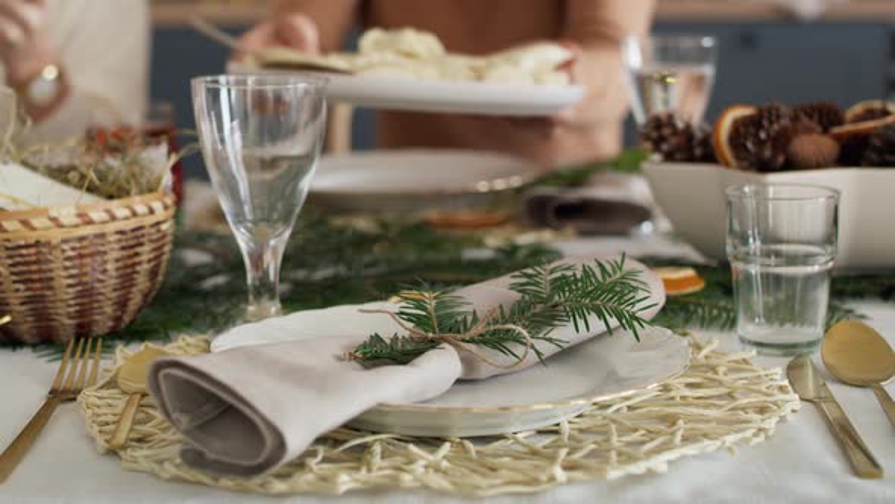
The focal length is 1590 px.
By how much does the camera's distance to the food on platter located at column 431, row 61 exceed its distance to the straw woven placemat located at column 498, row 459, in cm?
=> 54.9 cm
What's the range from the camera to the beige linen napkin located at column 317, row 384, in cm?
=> 80.7 cm
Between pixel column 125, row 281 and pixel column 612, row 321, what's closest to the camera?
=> Pixel column 612, row 321
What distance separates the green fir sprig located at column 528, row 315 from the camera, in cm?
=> 93.5 cm
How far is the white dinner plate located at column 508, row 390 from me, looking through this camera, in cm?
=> 89.5 cm
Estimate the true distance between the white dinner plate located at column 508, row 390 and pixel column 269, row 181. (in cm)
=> 24.4 cm
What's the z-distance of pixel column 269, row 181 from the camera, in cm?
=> 104.2 cm
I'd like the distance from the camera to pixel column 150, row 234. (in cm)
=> 111.9 cm
